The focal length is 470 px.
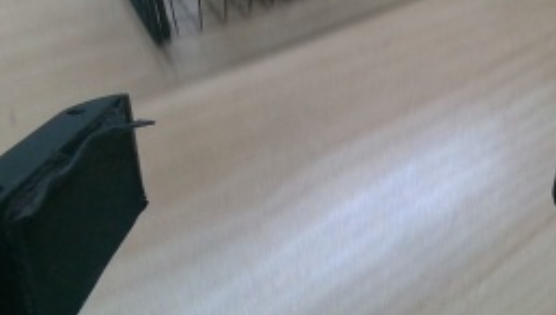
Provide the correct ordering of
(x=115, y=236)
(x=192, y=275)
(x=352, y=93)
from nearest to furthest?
1. (x=115, y=236)
2. (x=192, y=275)
3. (x=352, y=93)

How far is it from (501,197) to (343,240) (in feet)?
0.231

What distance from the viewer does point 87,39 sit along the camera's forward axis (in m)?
0.238

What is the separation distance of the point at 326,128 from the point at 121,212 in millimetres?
129

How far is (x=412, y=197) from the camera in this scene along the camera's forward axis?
0.626 feet

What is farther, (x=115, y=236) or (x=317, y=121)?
(x=317, y=121)

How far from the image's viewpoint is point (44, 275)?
0.072 m

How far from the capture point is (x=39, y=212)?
0.228 ft

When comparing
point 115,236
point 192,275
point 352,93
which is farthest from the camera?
point 352,93

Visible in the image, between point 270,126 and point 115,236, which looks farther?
point 270,126

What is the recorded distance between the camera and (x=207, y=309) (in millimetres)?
169

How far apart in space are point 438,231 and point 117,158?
0.134m

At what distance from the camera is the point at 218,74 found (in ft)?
0.741

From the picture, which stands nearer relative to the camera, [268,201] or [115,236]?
[115,236]

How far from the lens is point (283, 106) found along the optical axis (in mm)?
216

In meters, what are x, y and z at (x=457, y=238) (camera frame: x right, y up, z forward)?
(0.071, -0.032, 0.181)

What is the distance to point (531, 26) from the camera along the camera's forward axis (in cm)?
24.7

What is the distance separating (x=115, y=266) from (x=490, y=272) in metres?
0.139

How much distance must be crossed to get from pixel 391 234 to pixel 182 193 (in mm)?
84

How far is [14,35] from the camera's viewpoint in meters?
0.239

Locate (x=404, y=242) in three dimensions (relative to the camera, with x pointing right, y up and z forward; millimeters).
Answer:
(49, -33, 181)

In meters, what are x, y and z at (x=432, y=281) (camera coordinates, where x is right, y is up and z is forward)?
(0.057, -0.046, 0.172)

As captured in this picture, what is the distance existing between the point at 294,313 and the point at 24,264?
11.4cm
